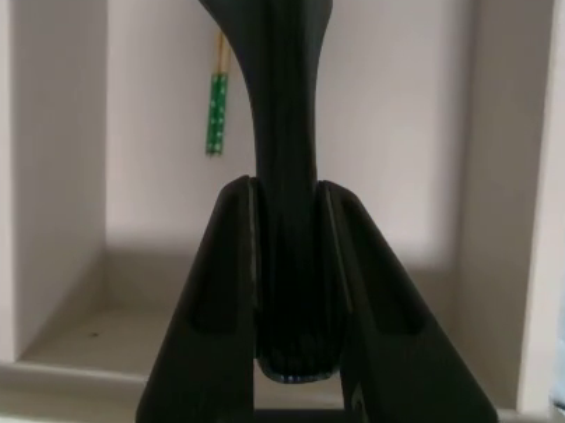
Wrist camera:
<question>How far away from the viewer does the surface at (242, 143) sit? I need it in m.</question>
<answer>About 0.416 metres from the camera.</answer>
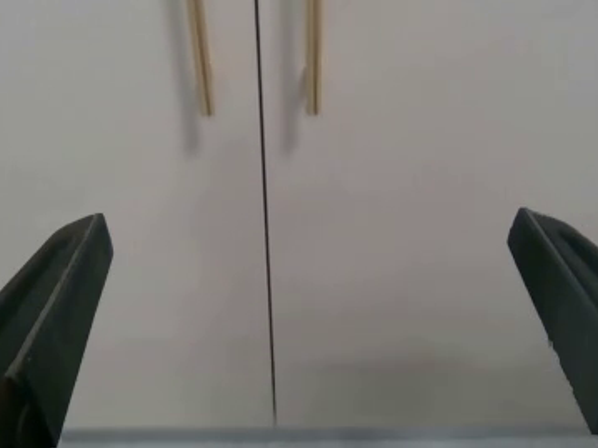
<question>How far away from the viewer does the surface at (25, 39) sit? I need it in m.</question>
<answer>About 0.391 metres from the camera.</answer>
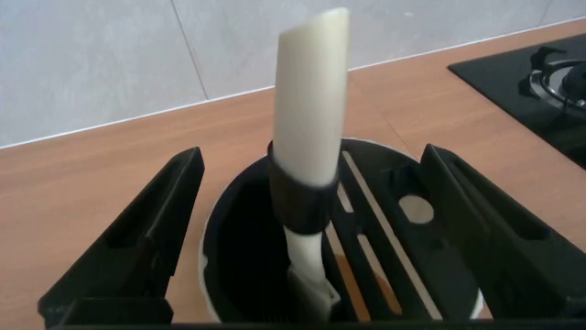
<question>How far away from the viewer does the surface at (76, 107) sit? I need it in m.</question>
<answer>About 0.594 metres from the camera.</answer>
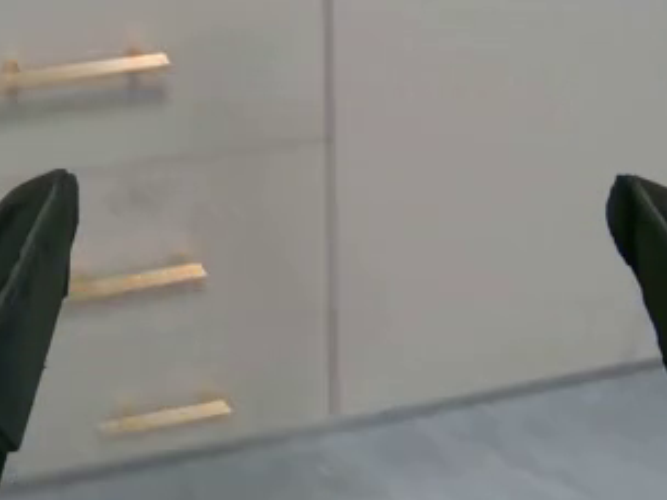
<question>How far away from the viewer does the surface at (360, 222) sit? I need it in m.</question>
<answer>About 0.728 metres from the camera.</answer>
